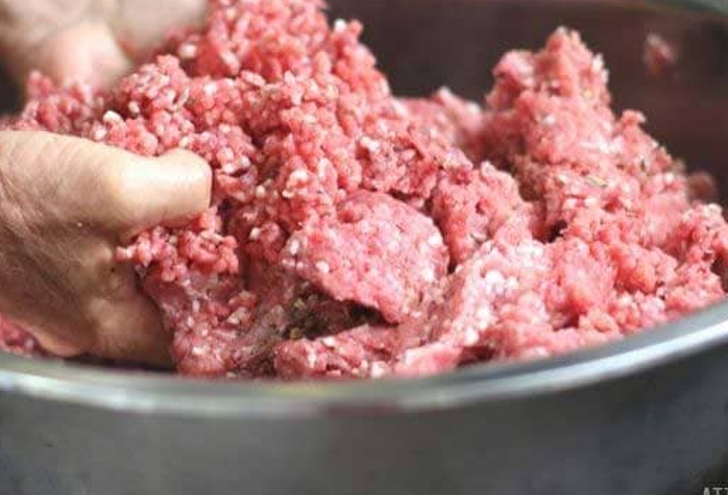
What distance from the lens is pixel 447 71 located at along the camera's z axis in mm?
2167

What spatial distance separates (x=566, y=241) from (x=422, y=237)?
0.56 feet

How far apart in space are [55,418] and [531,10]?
1300mm

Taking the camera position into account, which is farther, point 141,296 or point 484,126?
point 484,126

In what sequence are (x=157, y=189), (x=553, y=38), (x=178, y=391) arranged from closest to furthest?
1. (x=178, y=391)
2. (x=157, y=189)
3. (x=553, y=38)

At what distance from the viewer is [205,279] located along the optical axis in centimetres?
143

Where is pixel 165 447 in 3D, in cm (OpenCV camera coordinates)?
(-18, 18, 107)

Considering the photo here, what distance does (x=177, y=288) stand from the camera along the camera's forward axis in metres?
1.43

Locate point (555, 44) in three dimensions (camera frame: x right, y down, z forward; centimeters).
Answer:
(27, -29, 171)

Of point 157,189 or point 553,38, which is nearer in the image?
point 157,189

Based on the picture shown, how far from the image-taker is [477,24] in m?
2.13

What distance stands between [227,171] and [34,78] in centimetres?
48

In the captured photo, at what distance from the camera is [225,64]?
5.33 ft

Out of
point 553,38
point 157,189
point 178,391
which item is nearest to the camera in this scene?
point 178,391

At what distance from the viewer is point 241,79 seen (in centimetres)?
154

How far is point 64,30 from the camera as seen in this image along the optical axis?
1.92 metres

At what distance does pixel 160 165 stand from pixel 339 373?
317mm

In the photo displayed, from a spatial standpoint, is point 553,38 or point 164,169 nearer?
point 164,169

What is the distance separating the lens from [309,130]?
1440 millimetres

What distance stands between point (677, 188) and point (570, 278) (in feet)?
1.29

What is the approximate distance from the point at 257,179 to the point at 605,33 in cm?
84

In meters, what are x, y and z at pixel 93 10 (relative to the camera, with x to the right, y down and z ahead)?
(-0.44, -0.39, 1.93)

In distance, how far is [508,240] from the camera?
1.42 metres
